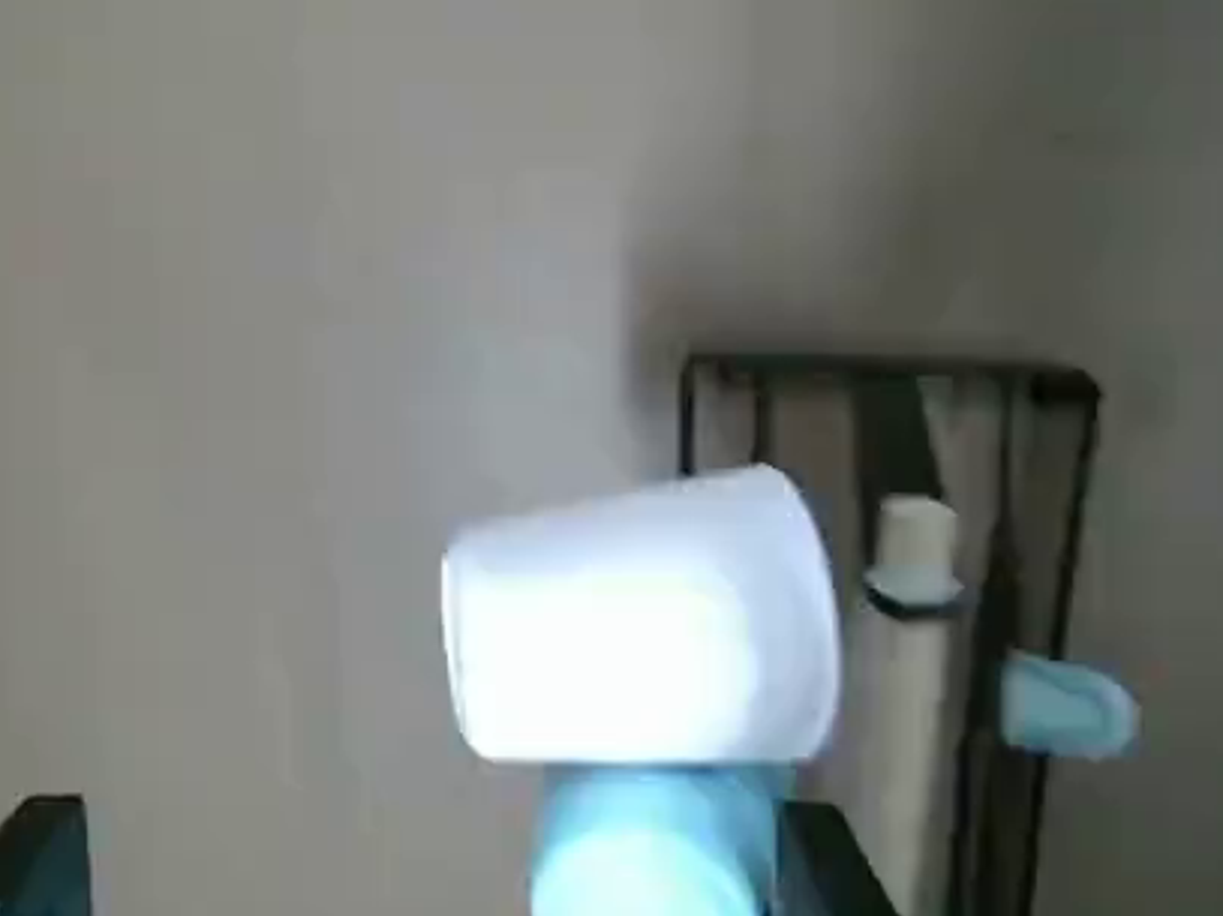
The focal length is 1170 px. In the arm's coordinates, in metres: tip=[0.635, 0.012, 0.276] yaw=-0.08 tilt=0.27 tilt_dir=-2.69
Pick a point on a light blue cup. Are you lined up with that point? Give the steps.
Light blue cup: at (653, 878)
Going straight down, the gripper lands at: (607, 503)
Gap right in the image ≈ 0.017 m
Gap up in the image ≈ -0.088 m
Image right, in the arm's axes = (cos(yaw), sin(yaw)) = (cos(-0.08), sin(-0.08)) = (0.997, -0.080)
Image up, in the arm's axes = (-sin(yaw), cos(yaw)) = (0.080, 0.997)
Move = gap right · image right + gap up · image up = 0.017 · (0.997, -0.080) + (-0.088) · (0.080, 0.997) = (0.010, -0.089) m
New position = tip + move = (0.635, 0.012) + (0.010, -0.089) = (0.645, -0.077) m
Distance to move = √(0.010² + (-0.089)²) = 0.090 m
Lined up (within 0.02 m)? 0.090 ≥ 0.02, so no
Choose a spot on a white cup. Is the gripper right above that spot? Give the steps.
White cup: at (647, 629)
Going straight down, the gripper lands at: (607, 503)
Gap right in the image ≈ 0.013 m
Gap up in the image ≈ -0.023 m
Image right, in the arm's axes = (cos(yaw), sin(yaw)) = (cos(-0.08), sin(-0.08)) = (0.997, -0.080)
Image up, in the arm's axes = (-sin(yaw), cos(yaw)) = (0.080, 0.997)
Move = gap right · image right + gap up · image up = 0.013 · (0.997, -0.080) + (-0.023) · (0.080, 0.997) = (0.011, -0.024) m
New position = tip + move = (0.635, 0.012) + (0.011, -0.024) = (0.646, -0.012) m
Distance to move = √(0.011² + (-0.024)²) = 0.026 m
Lined up (within 0.02 m)? 0.026 ≥ 0.02, so no
